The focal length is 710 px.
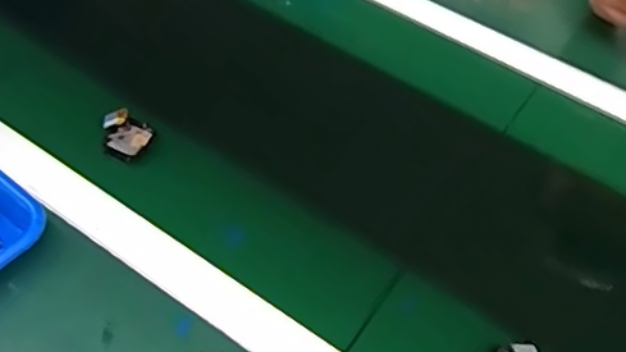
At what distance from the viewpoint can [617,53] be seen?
85.2 cm

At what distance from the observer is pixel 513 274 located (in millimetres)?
1142

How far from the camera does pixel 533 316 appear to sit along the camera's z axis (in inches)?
43.76

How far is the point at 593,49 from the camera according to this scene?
85.5 cm

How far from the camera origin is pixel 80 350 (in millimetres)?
484

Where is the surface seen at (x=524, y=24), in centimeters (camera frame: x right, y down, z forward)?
(23.8, -17.3, 86.2)

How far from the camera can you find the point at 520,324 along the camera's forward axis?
1119 millimetres

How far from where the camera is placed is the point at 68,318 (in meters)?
0.492

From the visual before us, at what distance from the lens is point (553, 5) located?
0.867 metres

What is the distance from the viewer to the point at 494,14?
86.2 cm
